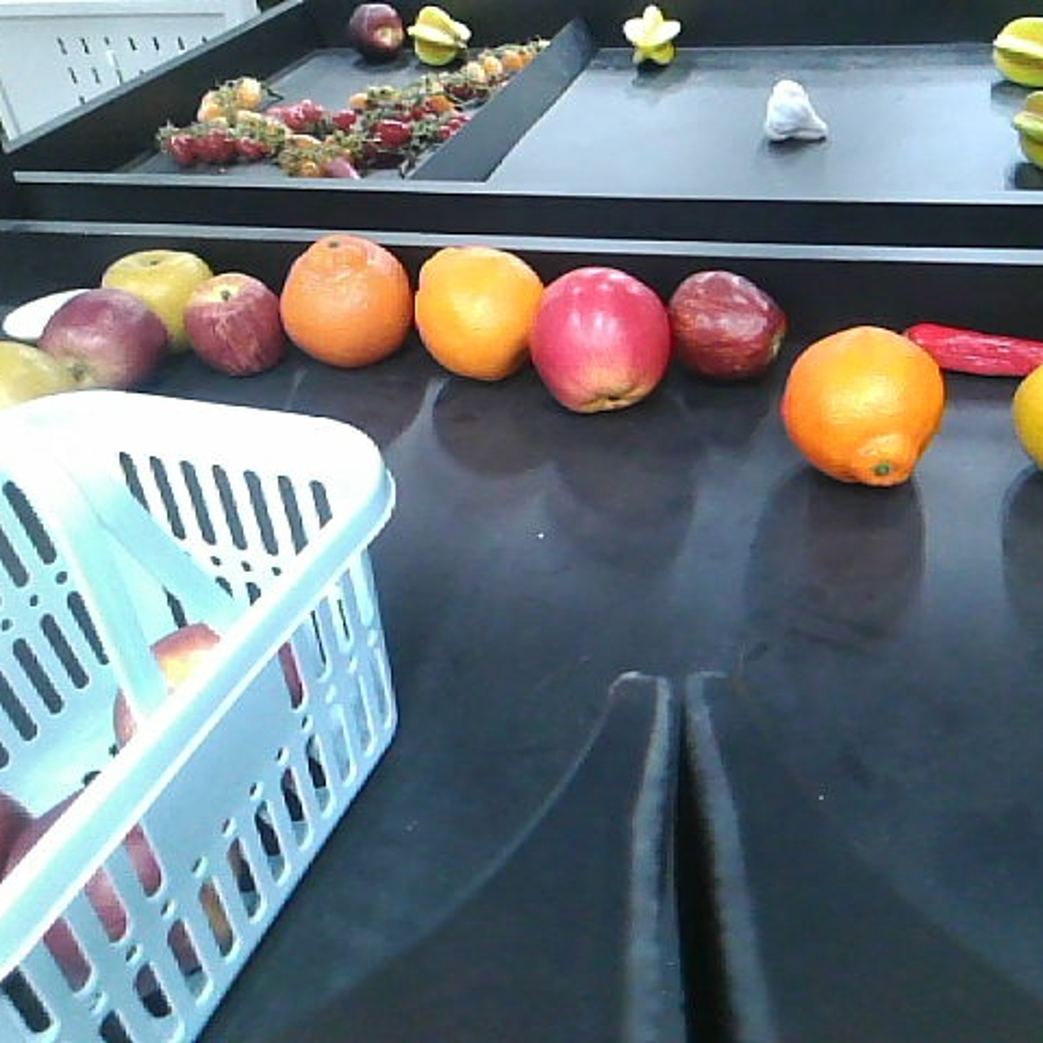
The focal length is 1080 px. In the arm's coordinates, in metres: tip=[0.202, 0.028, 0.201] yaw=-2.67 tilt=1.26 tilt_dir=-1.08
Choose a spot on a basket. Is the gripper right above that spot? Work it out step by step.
Basket: at (224, 650)
Going straight down, the gripper lands: below the image
Offset right in the image ≈ -0.151 m
Offset up in the image ≈ 0.159 m
Image right, in the arm's axes = (cos(yaw), sin(yaw)) = (cos(-2.67), sin(-2.67)) = (-0.891, -0.454)
Image up, in the arm's axes = (-sin(yaw), cos(yaw)) = (0.454, -0.891)
Move = offset right * image right + offset up * image up = -0.151 * (-0.891, -0.454) + 0.159 * (0.454, -0.891) = (0.207, -0.073) m
Target = tip + move = (0.202, 0.028) + (0.207, -0.073) = (0.409, -0.045) m
Length of the move = sqrt(0.207^2 + (-0.073)^2) = 0.219 m
Lined up (within 0.02 m)? 0.219 >= 0.02, so no
